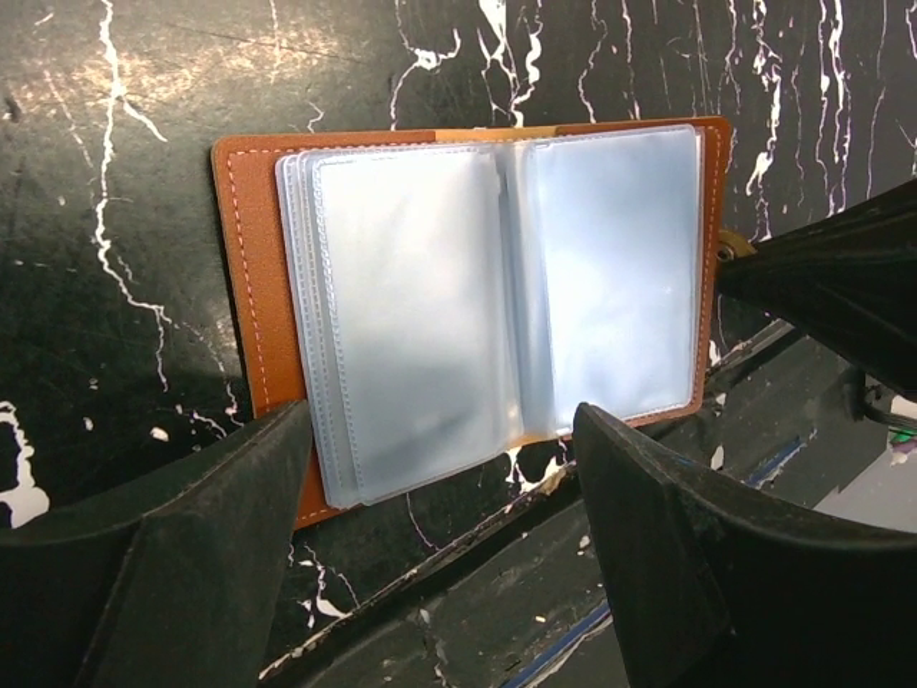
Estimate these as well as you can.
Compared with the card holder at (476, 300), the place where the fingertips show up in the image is lower.
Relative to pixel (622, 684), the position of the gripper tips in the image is higher.
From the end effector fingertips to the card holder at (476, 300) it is 4 cm.
